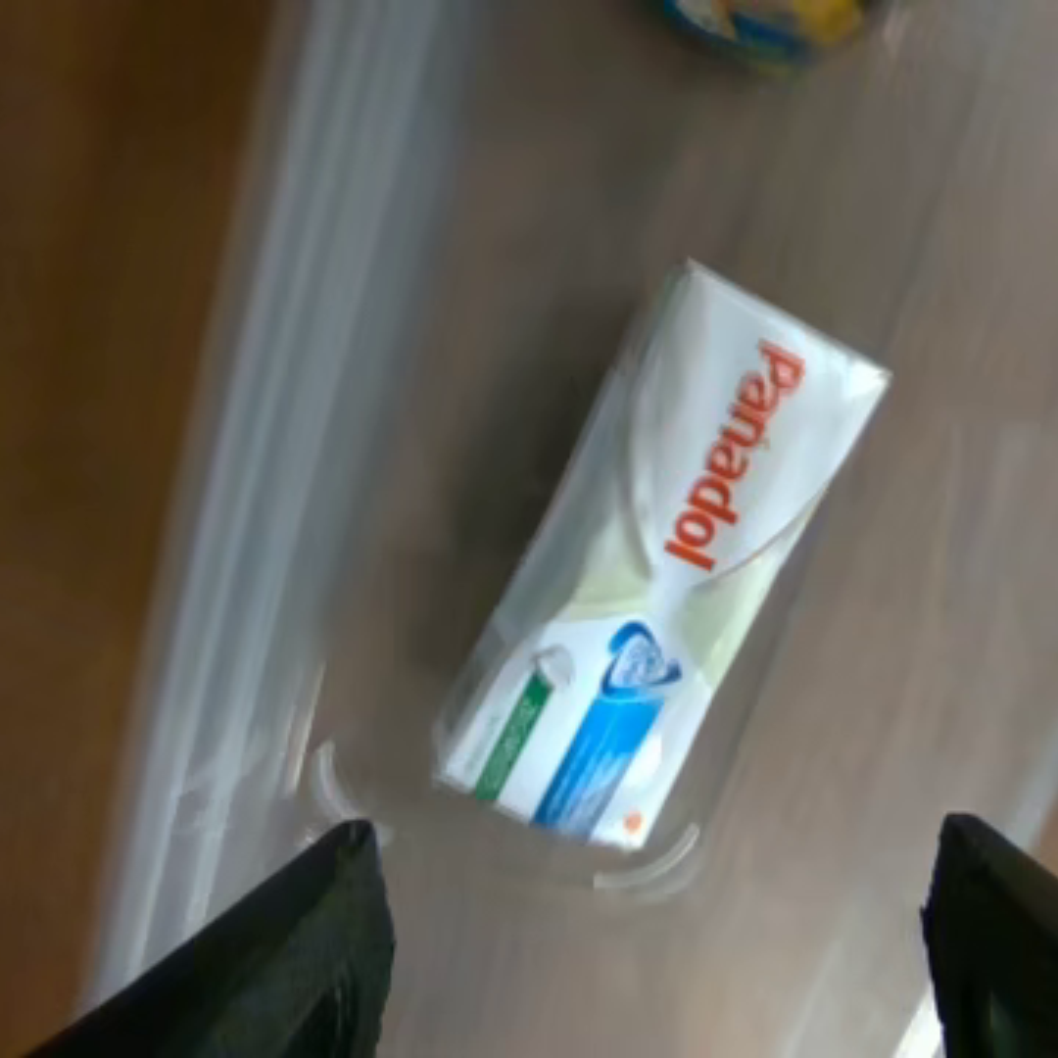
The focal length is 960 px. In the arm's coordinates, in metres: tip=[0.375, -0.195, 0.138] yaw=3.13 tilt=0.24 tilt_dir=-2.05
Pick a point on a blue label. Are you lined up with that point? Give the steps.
Blue label: at (642, 677)
Where the gripper would land: (607, 573)
Offset right in the image ≈ 0.007 m
Offset up in the image ≈ -0.023 m
Image right, in the arm's axes = (cos(yaw), sin(yaw)) = (cos(3.13), sin(3.13)) = (-1.000, 0.012)
Image up, in the arm's axes = (-sin(yaw), cos(yaw)) = (-0.012, -1.000)
Move = offset right * image right + offset up * image up = 0.007 * (-1.000, 0.012) + (-0.023) * (-0.012, -1.000) = (-0.007, 0.023) m
New position = tip + move = (0.375, -0.195) + (-0.007, 0.023) = (0.368, -0.172) m
Length of the move = sqrt((-0.007)^2 + 0.023^2) = 0.024 m
Lined up (within 0.02 m)? 0.024 >= 0.02, so no
